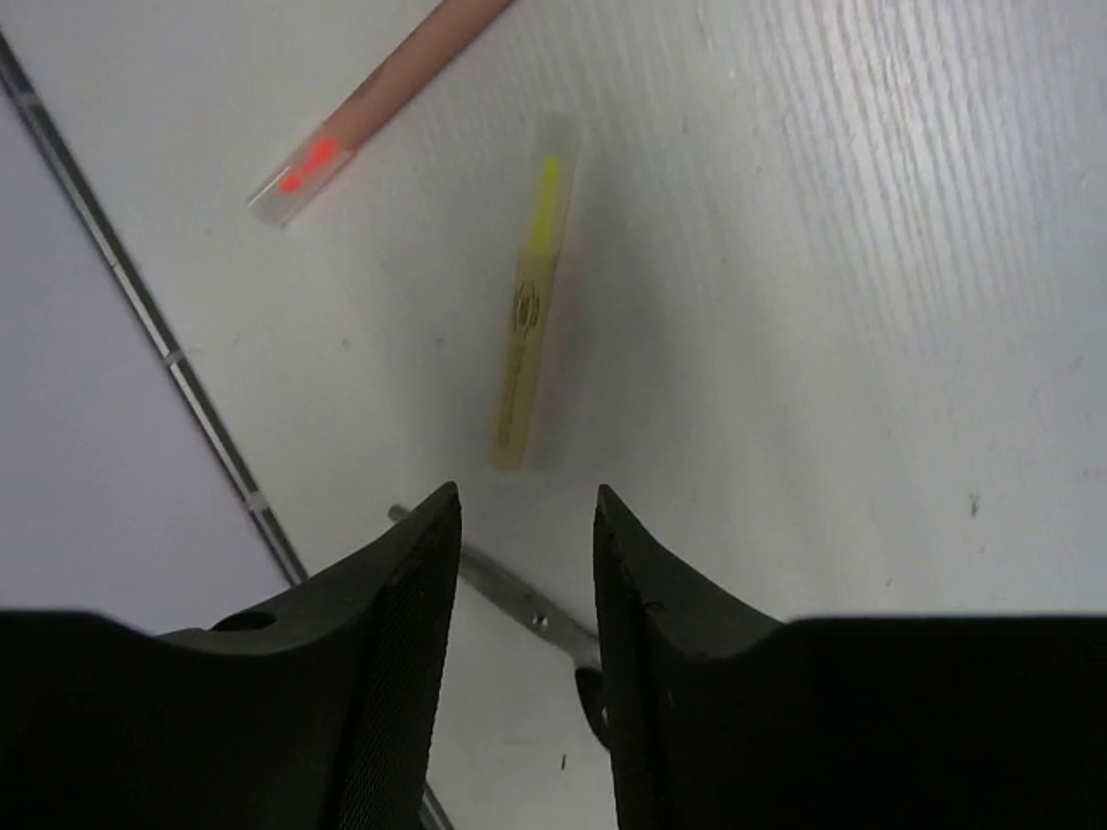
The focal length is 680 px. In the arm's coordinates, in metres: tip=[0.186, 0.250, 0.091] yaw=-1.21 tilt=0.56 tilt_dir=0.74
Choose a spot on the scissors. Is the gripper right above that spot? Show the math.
Scissors: at (537, 612)
Where the gripper would land: (590, 389)
Offset right in the picture ≈ -0.018 m
Offset up in the picture ≈ -0.091 m
Picture right, in the arm's axes = (cos(yaw), sin(yaw)) = (cos(-1.21), sin(-1.21)) = (0.353, -0.936)
Picture up, in the arm's axes = (-sin(yaw), cos(yaw)) = (0.936, 0.353)
Move = offset right * picture right + offset up * picture up = -0.018 * (0.353, -0.936) + (-0.091) * (0.936, 0.353) = (-0.092, -0.015) m
Goal = tip + move = (0.186, 0.250) + (-0.092, -0.015) = (0.094, 0.235) m
Distance to move = sqrt((-0.092)^2 + (-0.015)^2) = 0.093 m
Lined up (within 0.02 m)? 0.093 >= 0.02, so no
